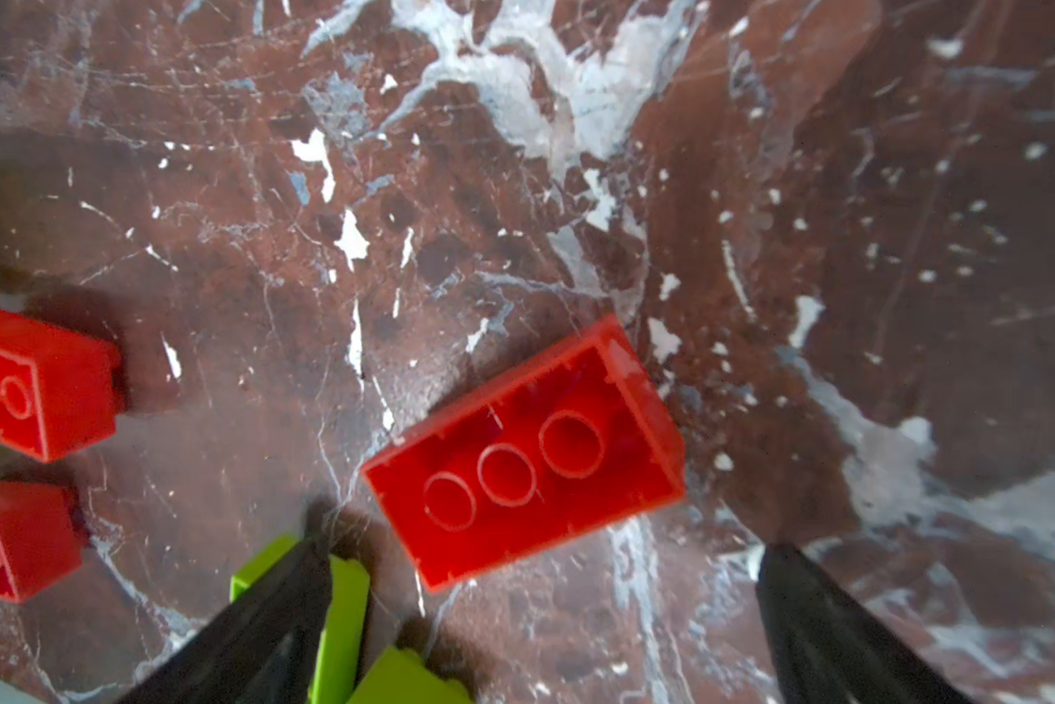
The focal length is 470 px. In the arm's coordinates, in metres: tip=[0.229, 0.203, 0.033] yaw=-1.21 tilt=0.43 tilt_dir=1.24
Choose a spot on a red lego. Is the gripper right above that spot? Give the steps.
Red lego: at (523, 452)
Spot straight below the gripper: (538, 549)
Gap right in the picture ~ -0.003 m
Gap up in the picture ~ 0.019 m
Picture right, in the arm's axes = (cos(yaw), sin(yaw)) = (cos(-1.21), sin(-1.21)) = (0.353, -0.936)
Picture up, in the arm's axes = (-sin(yaw), cos(yaw)) = (0.936, 0.353)
Move = gap right * picture right + gap up * picture up = -0.003 * (0.353, -0.936) + 0.019 * (0.936, 0.353) = (0.017, 0.010) m
Target = tip + move = (0.229, 0.203) + (0.017, 0.010) = (0.246, 0.213) m
Length of the move = sqrt(0.017**2 + 0.010**2) = 0.01972 m
Lined up (within 0.02 m)? 0.01972 < 0.02, so yes
